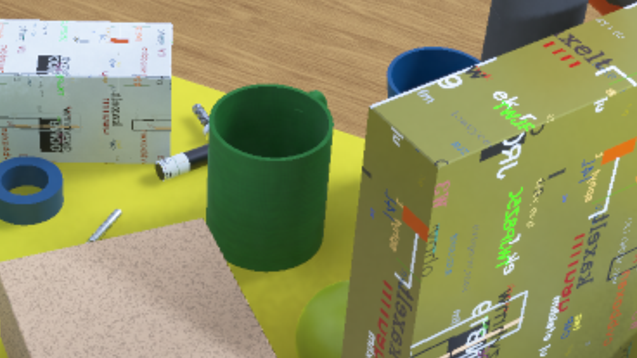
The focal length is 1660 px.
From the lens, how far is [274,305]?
1.087m

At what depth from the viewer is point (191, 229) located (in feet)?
3.420

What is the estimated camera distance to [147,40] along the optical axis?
1171 mm

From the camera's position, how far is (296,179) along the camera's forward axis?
106.4cm

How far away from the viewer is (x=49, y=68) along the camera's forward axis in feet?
3.736

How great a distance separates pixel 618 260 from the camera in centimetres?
93.4

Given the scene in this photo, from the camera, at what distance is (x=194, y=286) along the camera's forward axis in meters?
1.003
